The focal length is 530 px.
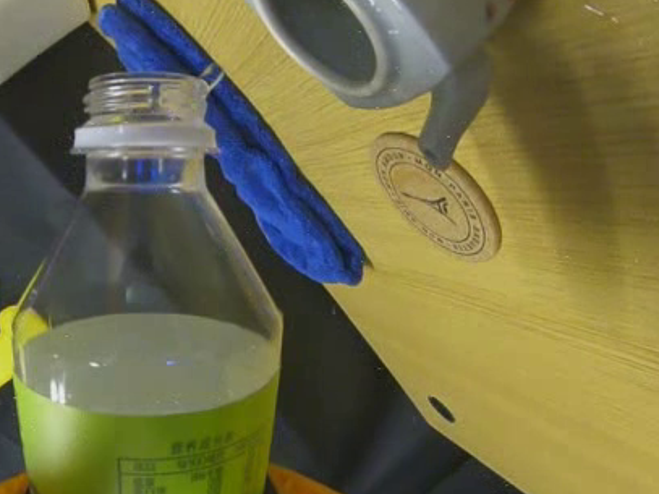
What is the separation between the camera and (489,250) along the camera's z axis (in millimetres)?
361

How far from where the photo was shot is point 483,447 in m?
0.72

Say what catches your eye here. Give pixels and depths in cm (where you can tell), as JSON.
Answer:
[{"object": "coaster", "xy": [436, 195], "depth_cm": 35.9}, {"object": "tilted water bottle", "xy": [146, 379]}, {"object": "lidless teapot", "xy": [376, 7], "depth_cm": 14.7}]

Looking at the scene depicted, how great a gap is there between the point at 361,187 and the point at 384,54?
282mm

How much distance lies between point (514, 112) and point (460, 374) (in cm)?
42.7

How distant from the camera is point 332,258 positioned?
529 millimetres

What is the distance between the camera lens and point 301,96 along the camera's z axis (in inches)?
15.47

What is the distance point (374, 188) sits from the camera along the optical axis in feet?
1.40

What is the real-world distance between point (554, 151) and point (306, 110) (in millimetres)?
221

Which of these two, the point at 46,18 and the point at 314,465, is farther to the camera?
the point at 314,465

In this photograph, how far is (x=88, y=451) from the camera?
8.0 centimetres

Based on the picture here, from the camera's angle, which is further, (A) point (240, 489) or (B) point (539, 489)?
(B) point (539, 489)

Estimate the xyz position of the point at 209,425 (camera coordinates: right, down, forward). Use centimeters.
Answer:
(-2.0, 3.7, 8.7)

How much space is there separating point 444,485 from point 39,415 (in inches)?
35.95

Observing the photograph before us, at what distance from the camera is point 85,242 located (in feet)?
0.29

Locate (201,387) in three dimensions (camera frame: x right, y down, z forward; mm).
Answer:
(-21, 28, 86)

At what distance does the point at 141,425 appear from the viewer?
8.0 cm

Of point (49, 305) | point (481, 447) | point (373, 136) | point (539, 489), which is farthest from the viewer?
point (481, 447)
